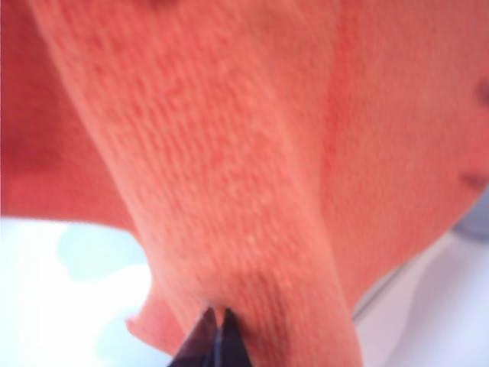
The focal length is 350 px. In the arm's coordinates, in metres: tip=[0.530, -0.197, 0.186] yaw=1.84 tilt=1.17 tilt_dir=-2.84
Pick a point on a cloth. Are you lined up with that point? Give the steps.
Cloth: pixel (352, 107)
Going straight down, the gripper lands at: (217, 323)
Error right in the image ≈ 0.044 m
Error up in the image ≈ 0.067 m
Image right, in the arm's axes = (cos(yaw), sin(yaw)) = (cos(1.84), sin(1.84)) = (-0.266, 0.964)
Image up, in the arm's axes = (-sin(yaw), cos(yaw)) = (-0.964, -0.266)
Move = error right × image right + error up × image up = 0.044 × (-0.266, 0.964) + 0.067 × (-0.964, -0.266) = (-0.076, 0.025) m
Target = tip + move = (0.530, -0.197) + (-0.076, 0.025) = (0.454, -0.172) m
Length of the move = √((-0.076)² + 0.025²) = 0.080 m
Lined up (within 0.02 m)? 0.080 ≥ 0.02, so no
